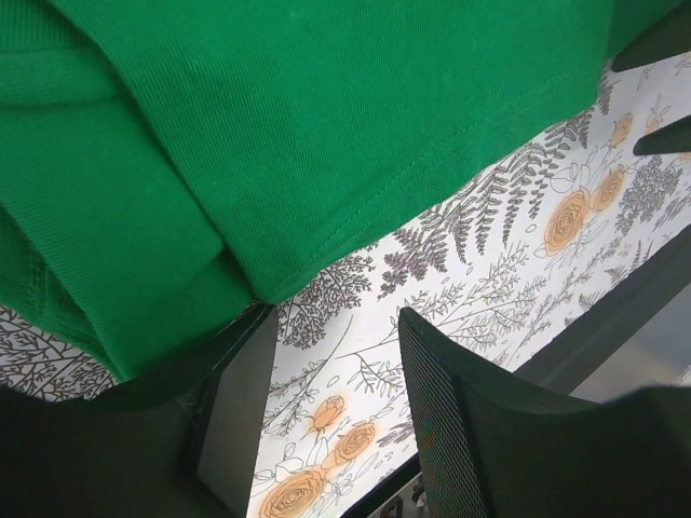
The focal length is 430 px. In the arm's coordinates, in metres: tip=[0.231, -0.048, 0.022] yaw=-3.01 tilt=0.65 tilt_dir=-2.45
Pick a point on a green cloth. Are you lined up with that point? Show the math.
Green cloth: pixel (200, 151)
Where the gripper would land if it went straight down: (313, 294)
Offset right in the image ~ -0.038 m
Offset up in the image ~ 0.066 m
Image right, in the arm's axes = (cos(yaw), sin(yaw)) = (cos(-3.01), sin(-3.01)) = (-0.991, -0.131)
Image up, in the arm's axes = (-sin(yaw), cos(yaw)) = (0.131, -0.991)
Move = offset right * image right + offset up * image up = -0.038 * (-0.991, -0.131) + 0.066 * (0.131, -0.991) = (0.046, -0.060) m
Target = tip + move = (0.231, -0.048) + (0.046, -0.060) = (0.277, -0.108) m
Distance to move = sqrt(0.046**2 + (-0.060)**2) = 0.076 m
Lined up (within 0.02 m)? 0.076 >= 0.02, so no
